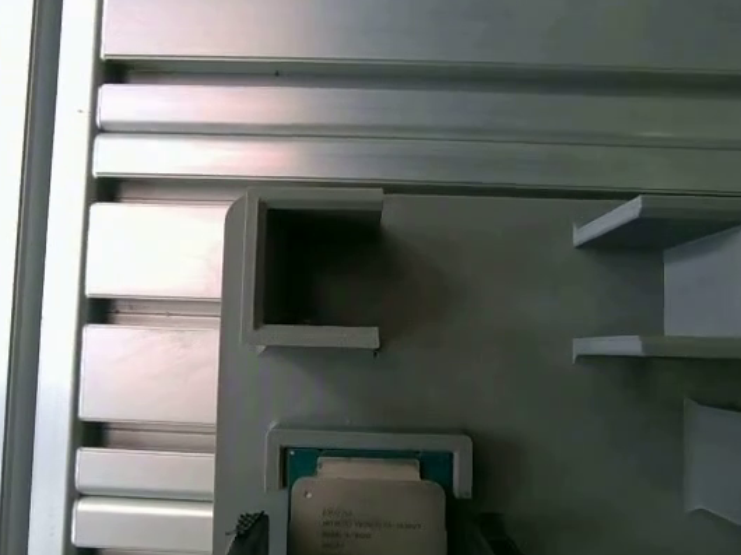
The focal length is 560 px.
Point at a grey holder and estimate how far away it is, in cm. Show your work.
Position in the image: (717, 243)
Endpoints: (678, 197), (678, 357)
Size in the image = 357 - 197 = 160 px
True size ≈ 3.8 cm
Distance = focal length · true size / size in the image = 560 · 3.8 / 160 = 13.3 cm
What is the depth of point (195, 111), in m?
0.18
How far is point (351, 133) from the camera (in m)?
0.18
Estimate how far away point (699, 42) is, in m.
0.18
